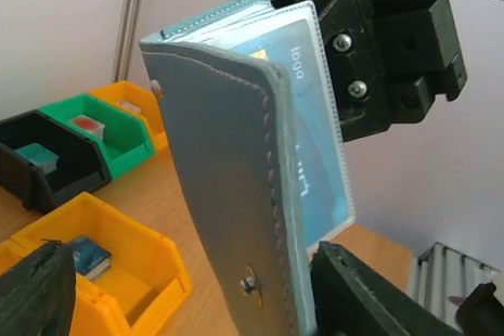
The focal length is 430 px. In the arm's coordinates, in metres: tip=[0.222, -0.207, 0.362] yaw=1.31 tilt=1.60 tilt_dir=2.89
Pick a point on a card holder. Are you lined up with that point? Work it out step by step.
Card holder: at (225, 102)
Where the gripper would land if it went straight down: (192, 266)
Error right in the image ~ -0.001 m
Error up in the image ~ 0.010 m
Image right, in the arm's axes = (cos(yaw), sin(yaw)) = (cos(1.31), sin(1.31)) = (0.258, 0.966)
Image up, in the arm's axes = (-sin(yaw), cos(yaw)) = (-0.966, 0.258)
Move = error right * image right + error up * image up = -0.001 * (0.258, 0.966) + 0.010 * (-0.966, 0.258) = (-0.010, 0.002) m
Goal = tip + move = (0.222, -0.207) + (-0.010, 0.002) = (0.212, -0.205) m
Length of the move = sqrt((-0.010)**2 + 0.002**2) = 0.010 m
Lined up (within 0.02 m)? 0.010 < 0.02, so yes
